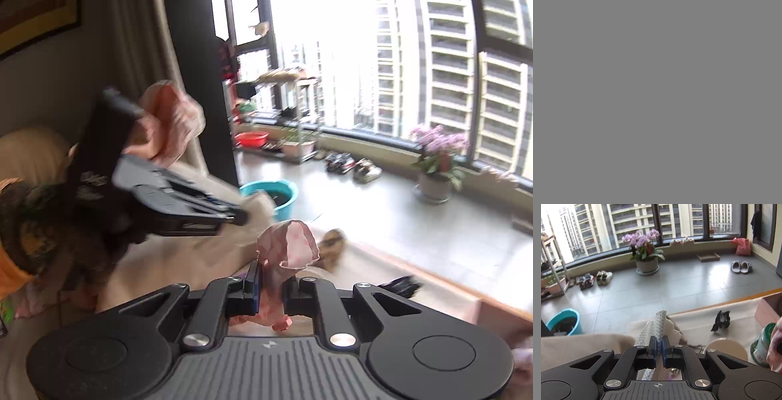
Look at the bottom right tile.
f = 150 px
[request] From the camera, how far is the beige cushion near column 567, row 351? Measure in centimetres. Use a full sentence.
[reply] The depth of the beige cushion near column 567, row 351 is 19.9 cm.
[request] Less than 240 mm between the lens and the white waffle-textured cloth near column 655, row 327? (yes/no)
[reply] yes
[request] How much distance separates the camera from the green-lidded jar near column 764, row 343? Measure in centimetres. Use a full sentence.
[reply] From the viewpoint of this photo, the green-lidded jar near column 764, row 343 is 23.6 cm away.
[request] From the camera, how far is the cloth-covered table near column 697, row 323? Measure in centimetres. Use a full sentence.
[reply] In this image, the depth of the cloth-covered table near column 697, row 323 is roughly 39.9 cm.
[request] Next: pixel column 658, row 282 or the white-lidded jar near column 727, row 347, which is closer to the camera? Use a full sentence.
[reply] Of the white-lidded jar near column 727, row 347 and pixel column 658, row 282, the one nearer the lens is the white-lidded jar near column 727, row 347.
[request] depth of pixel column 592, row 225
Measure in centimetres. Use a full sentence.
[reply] From the viewpoint of this photo, pixel column 592, row 225 is 168.6 cm away.
